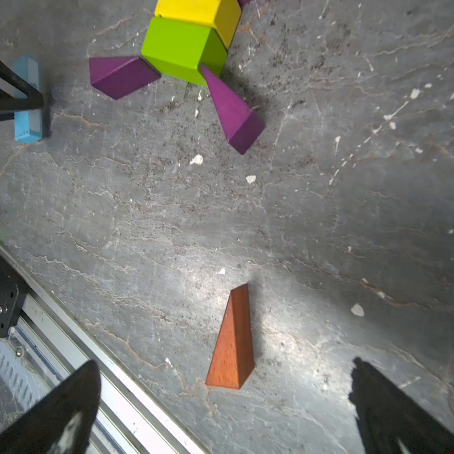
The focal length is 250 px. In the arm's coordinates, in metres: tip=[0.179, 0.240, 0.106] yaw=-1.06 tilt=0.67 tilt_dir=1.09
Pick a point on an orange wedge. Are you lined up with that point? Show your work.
Orange wedge: at (235, 337)
Going straight down, the gripper lands at: (286, 314)
Gap right in the picture ~ -0.026 m
Gap up in the picture ~ -0.010 m
Picture right, in the arm's axes = (cos(yaw), sin(yaw)) = (cos(-1.06), sin(-1.06)) = (0.489, -0.872)
Picture up, in the arm's axes = (-sin(yaw), cos(yaw)) = (0.872, 0.489)
Move = gap right * picture right + gap up * picture up = -0.026 * (0.489, -0.872) + (-0.010) * (0.872, 0.489) = (-0.021, 0.018) m
New position = tip + move = (0.179, 0.240) + (-0.021, 0.018) = (0.158, 0.258) m
Length of the move = sqrt((-0.021)**2 + 0.018**2) = 0.028 m
Lined up (within 0.02 m)? 0.028 >= 0.02, so no
